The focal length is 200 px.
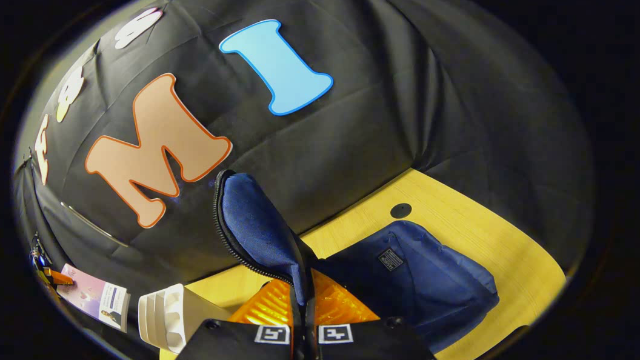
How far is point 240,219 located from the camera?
0.102m

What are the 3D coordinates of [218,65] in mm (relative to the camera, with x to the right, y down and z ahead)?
(-203, -279, 297)

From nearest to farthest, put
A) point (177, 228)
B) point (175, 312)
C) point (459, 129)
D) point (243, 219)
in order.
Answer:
1. point (243, 219)
2. point (175, 312)
3. point (177, 228)
4. point (459, 129)

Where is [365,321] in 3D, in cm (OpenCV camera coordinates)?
(2.3, 7.3, 6.5)

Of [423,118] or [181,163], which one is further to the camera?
[423,118]

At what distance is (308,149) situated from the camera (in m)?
0.415

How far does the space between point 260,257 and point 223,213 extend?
0.121 feet

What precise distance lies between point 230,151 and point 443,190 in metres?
0.490

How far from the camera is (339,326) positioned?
63 millimetres

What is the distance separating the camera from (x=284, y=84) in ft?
1.151

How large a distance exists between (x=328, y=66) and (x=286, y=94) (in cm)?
12.1

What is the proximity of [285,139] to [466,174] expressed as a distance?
58.7 cm

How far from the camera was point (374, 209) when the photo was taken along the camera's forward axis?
467 mm

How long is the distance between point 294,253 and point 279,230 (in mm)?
18

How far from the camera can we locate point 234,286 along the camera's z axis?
0.442 metres

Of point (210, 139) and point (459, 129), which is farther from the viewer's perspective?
point (459, 129)

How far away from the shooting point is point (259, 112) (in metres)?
0.356

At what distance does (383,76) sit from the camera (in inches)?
15.52

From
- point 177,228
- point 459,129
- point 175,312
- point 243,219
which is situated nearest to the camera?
point 243,219

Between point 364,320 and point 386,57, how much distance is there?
0.550 meters

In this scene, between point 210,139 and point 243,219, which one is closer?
point 243,219

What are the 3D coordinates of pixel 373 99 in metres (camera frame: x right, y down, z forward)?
(0.128, -0.217, 0.412)

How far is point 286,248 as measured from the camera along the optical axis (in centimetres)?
10.6
